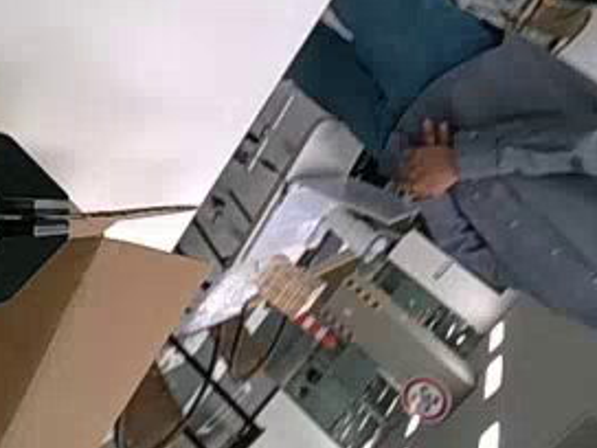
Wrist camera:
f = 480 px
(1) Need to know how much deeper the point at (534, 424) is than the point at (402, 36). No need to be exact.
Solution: 377 centimetres.
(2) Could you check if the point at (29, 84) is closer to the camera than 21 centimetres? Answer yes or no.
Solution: no
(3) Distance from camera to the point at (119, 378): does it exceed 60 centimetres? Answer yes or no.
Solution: no
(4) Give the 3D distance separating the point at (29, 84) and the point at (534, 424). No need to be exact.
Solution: The distance is about 538 centimetres.
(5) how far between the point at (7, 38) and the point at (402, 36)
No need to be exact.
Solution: Best guess: 78 centimetres.
